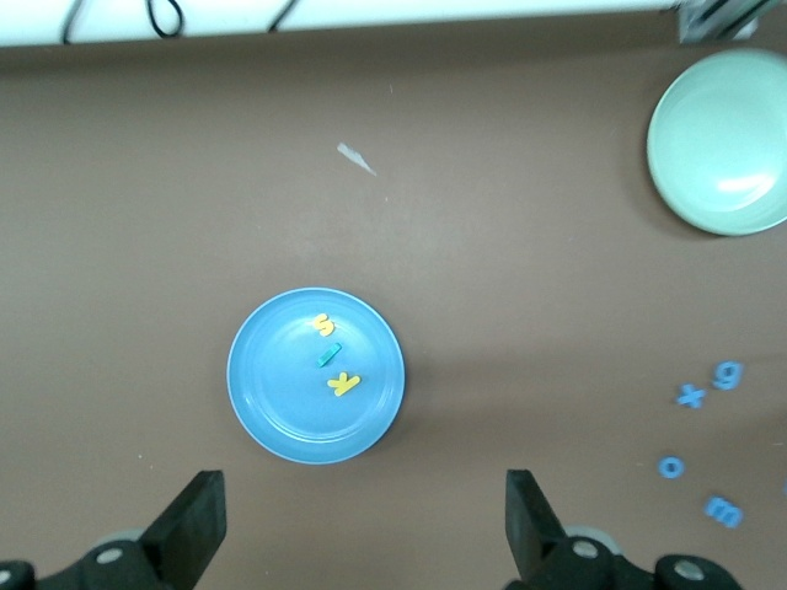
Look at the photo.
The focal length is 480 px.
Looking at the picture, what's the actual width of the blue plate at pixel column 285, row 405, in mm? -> 196mm
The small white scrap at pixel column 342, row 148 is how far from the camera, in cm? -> 54.6cm
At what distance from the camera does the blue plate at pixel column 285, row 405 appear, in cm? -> 54.6cm
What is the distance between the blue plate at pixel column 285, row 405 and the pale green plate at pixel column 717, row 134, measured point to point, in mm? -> 580mm
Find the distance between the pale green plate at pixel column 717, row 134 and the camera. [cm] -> 53.6cm
